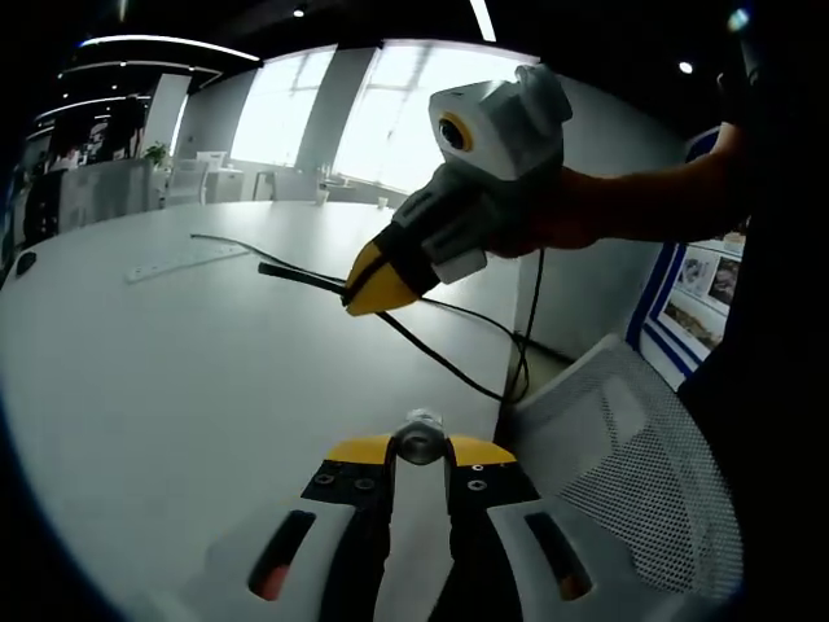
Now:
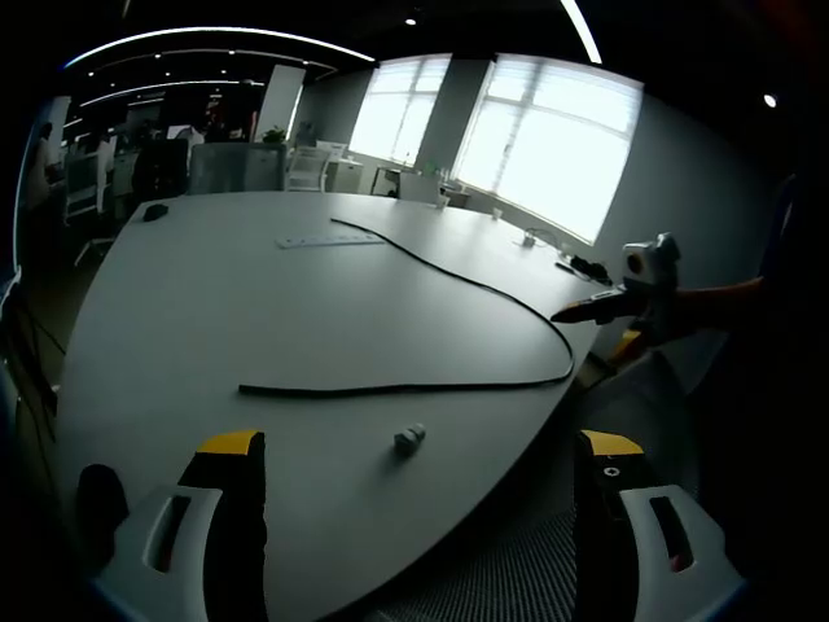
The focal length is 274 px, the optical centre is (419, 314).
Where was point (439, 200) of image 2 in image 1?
[318, 195]
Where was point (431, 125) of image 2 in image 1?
[312, 120]
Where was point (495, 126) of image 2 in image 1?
[378, 114]
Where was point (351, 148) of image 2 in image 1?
[232, 155]
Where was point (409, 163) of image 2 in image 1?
[290, 164]
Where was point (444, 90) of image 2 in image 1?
[327, 83]
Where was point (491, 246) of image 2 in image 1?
hidden
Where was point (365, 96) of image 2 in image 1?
[248, 99]
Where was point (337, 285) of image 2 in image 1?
[184, 322]
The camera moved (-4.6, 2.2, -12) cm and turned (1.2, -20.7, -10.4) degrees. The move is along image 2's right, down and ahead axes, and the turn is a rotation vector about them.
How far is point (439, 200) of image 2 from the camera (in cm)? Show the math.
Same point in image 1: (318, 195)
Lens distortion: too large to triangulate
Depth by eye ≈ 159.5 cm
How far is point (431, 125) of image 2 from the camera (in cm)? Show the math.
Same point in image 1: (312, 120)
Lens distortion: too large to triangulate
Depth by eye ≈ 317.0 cm
